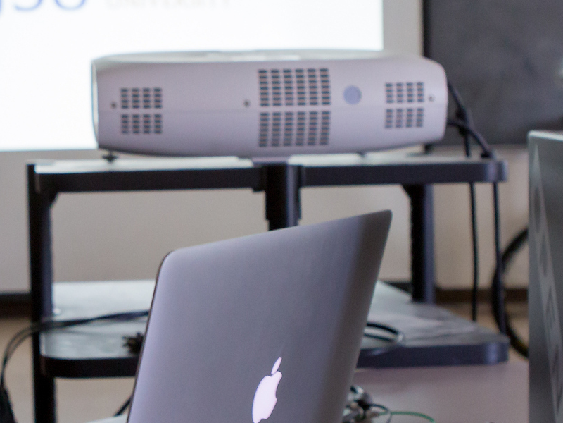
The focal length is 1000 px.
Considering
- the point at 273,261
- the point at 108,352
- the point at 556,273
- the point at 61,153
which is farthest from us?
the point at 61,153

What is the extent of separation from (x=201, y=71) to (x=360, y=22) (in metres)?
3.16

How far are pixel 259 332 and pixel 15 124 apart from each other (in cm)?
365

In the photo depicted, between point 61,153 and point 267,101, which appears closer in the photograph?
point 267,101

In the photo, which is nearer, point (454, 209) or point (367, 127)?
point (367, 127)

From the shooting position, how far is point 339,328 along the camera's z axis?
86 centimetres

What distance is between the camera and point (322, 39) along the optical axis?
4328 mm

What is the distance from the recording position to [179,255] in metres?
0.57

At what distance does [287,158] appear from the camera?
4.42 ft

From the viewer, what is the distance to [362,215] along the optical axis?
804 millimetres

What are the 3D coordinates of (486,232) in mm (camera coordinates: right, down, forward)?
(875, 86, 4563)

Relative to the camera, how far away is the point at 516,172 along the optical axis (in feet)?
15.4

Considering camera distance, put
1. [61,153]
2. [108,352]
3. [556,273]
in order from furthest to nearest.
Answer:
[61,153] → [108,352] → [556,273]

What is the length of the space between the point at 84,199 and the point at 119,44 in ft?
2.29

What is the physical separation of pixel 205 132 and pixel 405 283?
92 centimetres

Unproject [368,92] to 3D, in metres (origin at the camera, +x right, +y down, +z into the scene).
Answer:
(0.11, -0.16, 1.34)

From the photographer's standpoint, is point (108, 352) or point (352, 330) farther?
point (108, 352)

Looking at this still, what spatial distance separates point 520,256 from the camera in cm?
476

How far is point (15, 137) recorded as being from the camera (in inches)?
164

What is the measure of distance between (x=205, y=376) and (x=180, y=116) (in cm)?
71

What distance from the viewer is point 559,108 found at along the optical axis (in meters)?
4.62

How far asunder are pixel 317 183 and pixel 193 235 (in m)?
3.12

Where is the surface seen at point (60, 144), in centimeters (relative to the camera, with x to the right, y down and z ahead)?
(-94, -29, 417)
